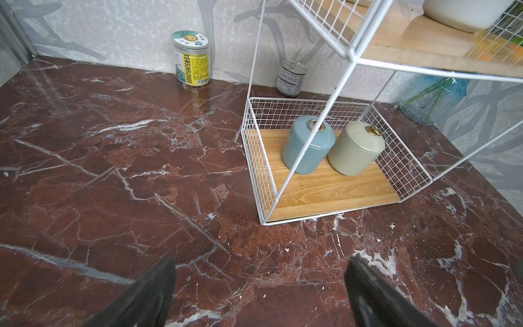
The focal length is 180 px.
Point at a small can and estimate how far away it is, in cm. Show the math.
Position in the image: (291, 76)
Edges: (279, 74), (302, 82)
Apparent size = √((302 - 279)² + (82 - 74)²) = 24 px
True size ≈ 6.6 cm
Distance = focal length · true size / apparent size = 180 · 6.6 / 24 = 49.5 cm
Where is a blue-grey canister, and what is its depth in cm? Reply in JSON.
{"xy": [324, 140], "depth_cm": 29.7}
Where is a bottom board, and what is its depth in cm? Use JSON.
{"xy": [320, 192], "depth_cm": 33.7}
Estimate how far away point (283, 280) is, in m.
0.25
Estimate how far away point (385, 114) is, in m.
0.59
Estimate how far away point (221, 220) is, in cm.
27.8
